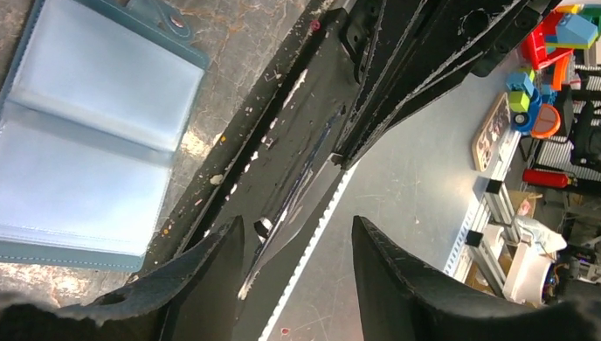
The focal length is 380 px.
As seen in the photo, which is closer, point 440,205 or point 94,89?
point 94,89

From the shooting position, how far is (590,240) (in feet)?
11.982

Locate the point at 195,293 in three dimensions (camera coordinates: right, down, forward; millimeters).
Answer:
(-21, 25, 77)

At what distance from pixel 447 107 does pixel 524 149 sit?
3.552 metres

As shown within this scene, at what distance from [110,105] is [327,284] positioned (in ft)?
0.959

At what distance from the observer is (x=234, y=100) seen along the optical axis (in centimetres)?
29.8

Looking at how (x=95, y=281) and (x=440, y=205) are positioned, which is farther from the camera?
(x=440, y=205)

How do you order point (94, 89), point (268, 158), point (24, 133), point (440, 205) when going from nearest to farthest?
point (24, 133)
point (94, 89)
point (268, 158)
point (440, 205)

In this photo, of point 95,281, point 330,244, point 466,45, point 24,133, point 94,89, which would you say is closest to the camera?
point 466,45

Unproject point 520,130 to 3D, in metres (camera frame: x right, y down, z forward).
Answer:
(0.445, -0.080, 0.761)

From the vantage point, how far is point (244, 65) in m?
0.299

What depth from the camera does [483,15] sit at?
5.01 inches

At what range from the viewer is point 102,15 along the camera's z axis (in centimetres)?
21.7

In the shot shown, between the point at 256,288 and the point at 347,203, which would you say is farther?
the point at 347,203

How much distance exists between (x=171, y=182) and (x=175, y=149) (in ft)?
0.086

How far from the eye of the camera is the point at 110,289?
0.254m

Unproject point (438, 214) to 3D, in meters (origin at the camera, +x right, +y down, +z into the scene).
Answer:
(0.217, 0.069, 0.591)

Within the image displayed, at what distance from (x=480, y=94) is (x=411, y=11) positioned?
56.3cm

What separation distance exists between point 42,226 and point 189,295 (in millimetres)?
178

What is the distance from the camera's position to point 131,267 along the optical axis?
0.819 feet

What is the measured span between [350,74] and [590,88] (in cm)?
387.9

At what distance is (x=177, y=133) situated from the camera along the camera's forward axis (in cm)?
25.9

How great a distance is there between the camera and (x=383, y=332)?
0.090m
